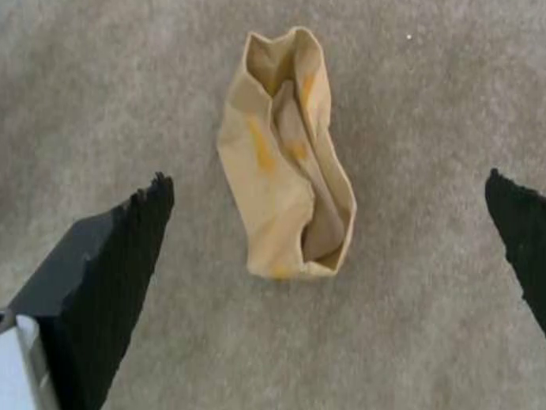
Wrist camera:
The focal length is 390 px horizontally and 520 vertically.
Can you tell me which is farther away, the point at 33,30 or the point at 319,103?
Options: the point at 33,30 | the point at 319,103

the point at 33,30

How far does the point at 284,174 lie from the point of view of this shot?
Options: 13.8 inches | 56.6 inches | 27.9 inches

13.8 inches

How much distance separates the camera from the point at 465,116?
Options: 6.5 inches | 13.8 inches

13.8 inches

Please report the distance between the lens and the point at 417,9.
Options: 7.6 inches | 15.1 inches | 10.7 inches | 21.3 inches

15.1 inches

Depth reading at the point at 424,225?
Options: 13.2 inches | 37.1 inches | 22.2 inches

13.2 inches

How far is the point at 346,366 from the point at 465,116?
Options: 8.1 inches | 5.0 inches

8.1 inches

